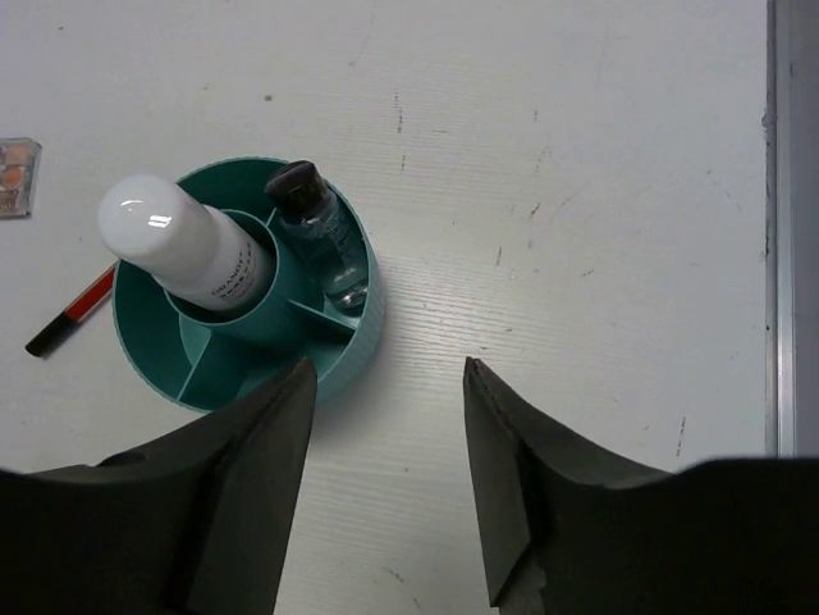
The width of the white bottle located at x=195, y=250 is 4 centimetres.
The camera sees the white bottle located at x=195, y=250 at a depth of 20 centimetres.
